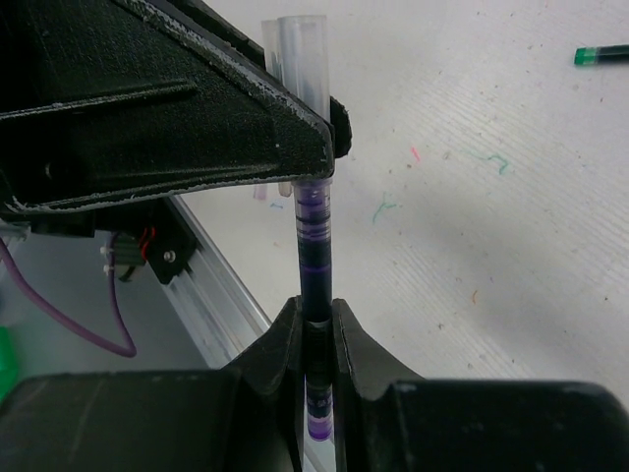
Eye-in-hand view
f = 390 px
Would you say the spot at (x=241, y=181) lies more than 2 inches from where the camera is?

yes

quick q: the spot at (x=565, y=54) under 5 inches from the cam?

no

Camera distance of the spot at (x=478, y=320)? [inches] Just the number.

10.4

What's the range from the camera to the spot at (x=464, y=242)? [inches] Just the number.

10.7

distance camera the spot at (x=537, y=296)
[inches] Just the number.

9.7

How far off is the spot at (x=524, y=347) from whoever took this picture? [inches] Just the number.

9.7

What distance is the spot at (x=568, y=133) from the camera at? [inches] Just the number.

9.6

